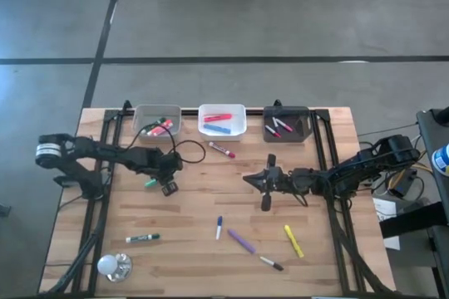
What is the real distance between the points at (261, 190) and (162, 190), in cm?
35.2
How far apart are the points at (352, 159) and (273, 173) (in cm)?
22.2
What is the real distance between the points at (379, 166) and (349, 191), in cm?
21.1
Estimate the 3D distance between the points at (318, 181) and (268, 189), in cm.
15.8
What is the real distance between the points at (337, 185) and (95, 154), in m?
0.78
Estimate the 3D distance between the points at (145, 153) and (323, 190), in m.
0.57
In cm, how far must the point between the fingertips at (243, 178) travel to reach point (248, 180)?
2.2
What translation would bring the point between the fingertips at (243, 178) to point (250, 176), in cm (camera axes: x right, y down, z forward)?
2.4, -0.7, -1.1
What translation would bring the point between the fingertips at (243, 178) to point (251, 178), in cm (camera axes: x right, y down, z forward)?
2.8, -0.1, -0.6
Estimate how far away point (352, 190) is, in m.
0.89
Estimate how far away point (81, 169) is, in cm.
83.1
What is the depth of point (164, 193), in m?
0.95
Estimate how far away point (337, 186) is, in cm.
90.7
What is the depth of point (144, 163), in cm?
80.6
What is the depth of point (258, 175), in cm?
89.3
